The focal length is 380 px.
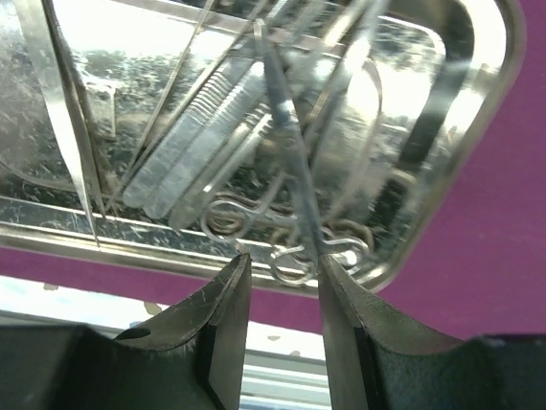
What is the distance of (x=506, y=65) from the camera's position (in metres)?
0.14

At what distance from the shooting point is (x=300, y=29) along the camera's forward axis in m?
0.14

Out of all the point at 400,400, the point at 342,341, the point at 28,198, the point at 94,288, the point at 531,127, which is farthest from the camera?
the point at 94,288

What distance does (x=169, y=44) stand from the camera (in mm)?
144

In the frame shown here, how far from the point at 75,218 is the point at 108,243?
21 mm

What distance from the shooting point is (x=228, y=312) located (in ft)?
0.30

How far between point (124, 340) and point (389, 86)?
0.431 ft

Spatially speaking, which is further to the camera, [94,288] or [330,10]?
[94,288]

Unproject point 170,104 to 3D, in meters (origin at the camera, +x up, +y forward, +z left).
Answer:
(0.041, 0.158, 0.042)

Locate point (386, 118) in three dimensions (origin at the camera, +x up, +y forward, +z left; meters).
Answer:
(0.036, 0.157, -0.048)

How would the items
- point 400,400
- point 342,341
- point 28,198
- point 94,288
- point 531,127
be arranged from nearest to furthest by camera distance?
point 400,400 < point 342,341 < point 531,127 < point 28,198 < point 94,288

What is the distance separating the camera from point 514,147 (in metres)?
0.16

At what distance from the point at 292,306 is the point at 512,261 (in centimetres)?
12.9

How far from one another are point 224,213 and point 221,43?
0.262 feet

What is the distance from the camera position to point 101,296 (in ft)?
0.78

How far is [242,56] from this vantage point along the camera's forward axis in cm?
14.5

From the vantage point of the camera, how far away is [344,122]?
0.522 ft

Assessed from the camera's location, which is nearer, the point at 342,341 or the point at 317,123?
the point at 342,341

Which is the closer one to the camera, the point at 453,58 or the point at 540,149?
the point at 453,58

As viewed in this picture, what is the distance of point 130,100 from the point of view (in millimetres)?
157

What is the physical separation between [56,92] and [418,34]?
141 millimetres

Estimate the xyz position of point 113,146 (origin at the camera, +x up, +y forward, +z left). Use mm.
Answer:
(26, 170, 71)
